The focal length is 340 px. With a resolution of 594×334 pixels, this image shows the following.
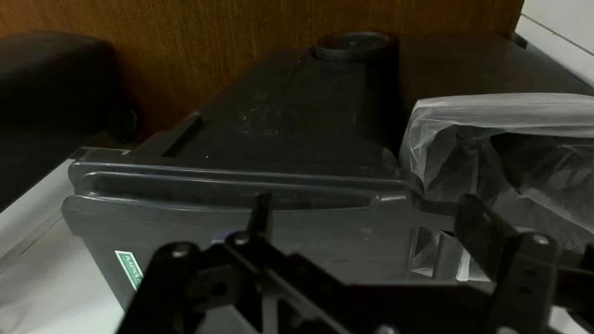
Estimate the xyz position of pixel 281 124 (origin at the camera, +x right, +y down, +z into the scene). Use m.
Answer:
(-0.038, -0.093, 0.711)

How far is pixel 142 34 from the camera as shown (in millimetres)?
1555

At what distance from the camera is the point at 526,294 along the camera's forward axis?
0.08 metres

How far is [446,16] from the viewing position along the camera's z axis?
118.8cm

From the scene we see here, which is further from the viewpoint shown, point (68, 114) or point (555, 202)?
point (68, 114)

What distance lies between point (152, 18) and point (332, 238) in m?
1.46

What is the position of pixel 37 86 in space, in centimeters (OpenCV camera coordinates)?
(-94.8, -29.8, 123.4)

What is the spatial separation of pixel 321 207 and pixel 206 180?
167 millimetres

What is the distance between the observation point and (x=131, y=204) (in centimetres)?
50.5

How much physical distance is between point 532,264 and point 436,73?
0.82 meters

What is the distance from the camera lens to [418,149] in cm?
59.2

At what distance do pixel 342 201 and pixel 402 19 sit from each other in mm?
1028

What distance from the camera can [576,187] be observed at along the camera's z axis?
67.1 centimetres

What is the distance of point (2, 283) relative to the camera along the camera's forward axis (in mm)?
1039

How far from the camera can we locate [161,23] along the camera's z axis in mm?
1512

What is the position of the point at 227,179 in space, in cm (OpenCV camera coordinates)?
(-10.3, 1.6, 48.1)

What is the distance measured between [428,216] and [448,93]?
1.245ft

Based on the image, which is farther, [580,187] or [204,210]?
[580,187]

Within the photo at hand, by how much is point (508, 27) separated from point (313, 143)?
97.7cm

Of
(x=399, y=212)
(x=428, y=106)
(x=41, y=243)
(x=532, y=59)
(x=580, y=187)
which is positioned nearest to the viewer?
(x=399, y=212)

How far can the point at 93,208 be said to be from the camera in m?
0.53

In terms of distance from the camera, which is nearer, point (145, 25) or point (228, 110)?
point (228, 110)

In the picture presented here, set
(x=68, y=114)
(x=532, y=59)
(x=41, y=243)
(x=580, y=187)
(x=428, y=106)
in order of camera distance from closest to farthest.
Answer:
(x=428, y=106) < (x=580, y=187) < (x=532, y=59) < (x=41, y=243) < (x=68, y=114)
